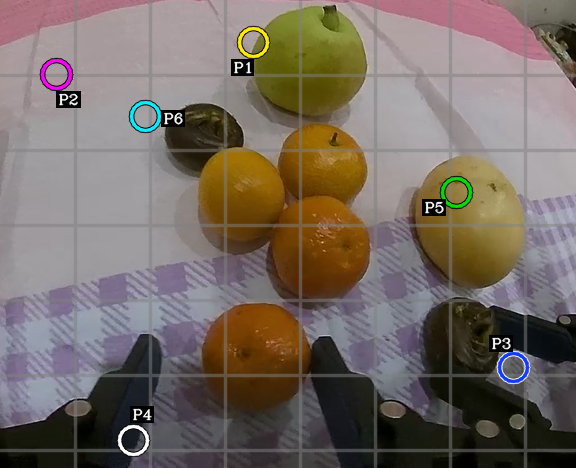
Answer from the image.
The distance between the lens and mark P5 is 0.145 m.
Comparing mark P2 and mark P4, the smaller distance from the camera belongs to mark P4.
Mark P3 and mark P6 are 0.257 m apart.
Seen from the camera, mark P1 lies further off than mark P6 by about 0.050 m.
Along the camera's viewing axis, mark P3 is 0.156 m out.
